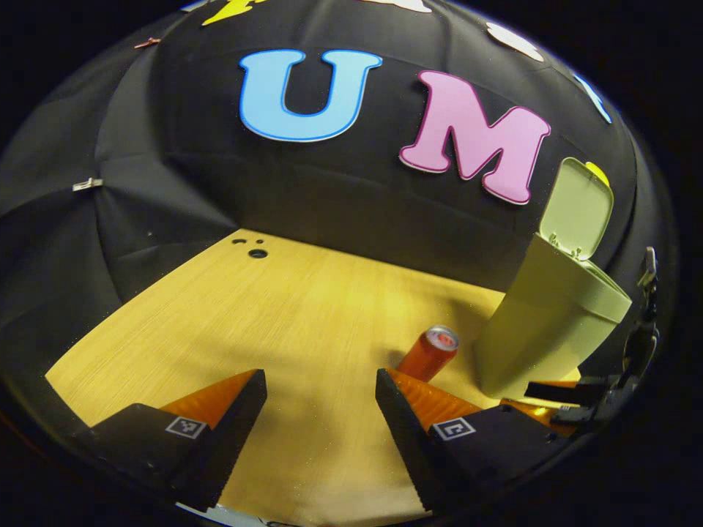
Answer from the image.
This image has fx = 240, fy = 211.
What's the depth of point (x=132, y=356) in this frame?
(A) 8.3 in
(B) 13.7 in
A
What depth does the camera see point (x=286, y=446) at?
(A) 12.4 in
(B) 7.7 in
B
i need the depth for point (x=130, y=241)
(A) 18.9 in
(B) 7.9 in
(C) 12.2 in
(D) 5.1 in
A
